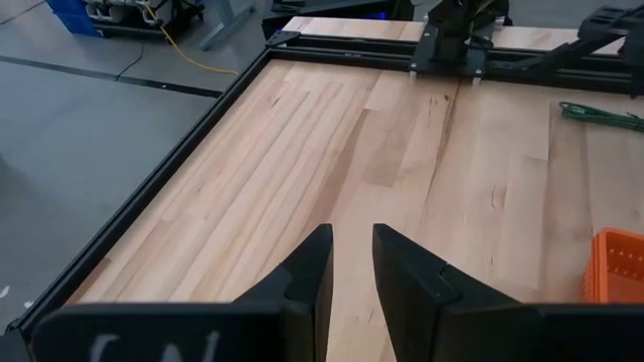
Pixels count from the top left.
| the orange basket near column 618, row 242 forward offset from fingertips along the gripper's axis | 166 mm |
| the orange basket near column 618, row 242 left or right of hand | right |
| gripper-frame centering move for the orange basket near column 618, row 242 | right by 261 mm, down by 97 mm |
